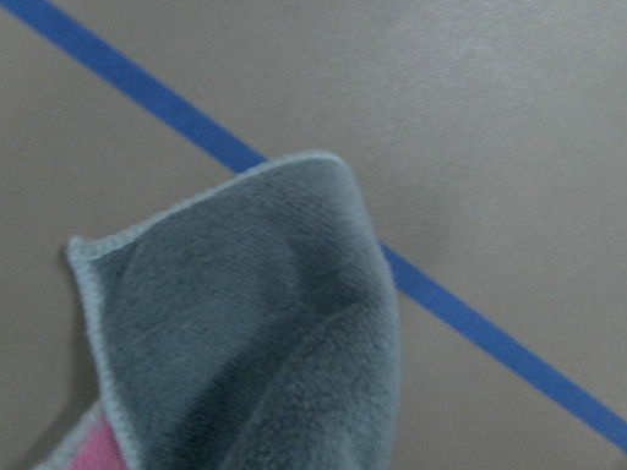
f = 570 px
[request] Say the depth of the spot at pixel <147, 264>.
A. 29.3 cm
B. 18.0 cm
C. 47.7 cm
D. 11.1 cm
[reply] B.
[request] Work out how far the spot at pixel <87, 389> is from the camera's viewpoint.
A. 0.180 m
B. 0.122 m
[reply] A.
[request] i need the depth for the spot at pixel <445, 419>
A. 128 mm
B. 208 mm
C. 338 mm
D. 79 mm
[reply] B.
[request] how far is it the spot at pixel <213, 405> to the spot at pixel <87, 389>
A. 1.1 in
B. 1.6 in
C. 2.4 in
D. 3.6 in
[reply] B.
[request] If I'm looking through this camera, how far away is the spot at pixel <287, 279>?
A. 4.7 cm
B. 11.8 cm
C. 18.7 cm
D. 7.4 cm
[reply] C.
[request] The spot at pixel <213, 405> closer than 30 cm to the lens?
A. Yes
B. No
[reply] A.
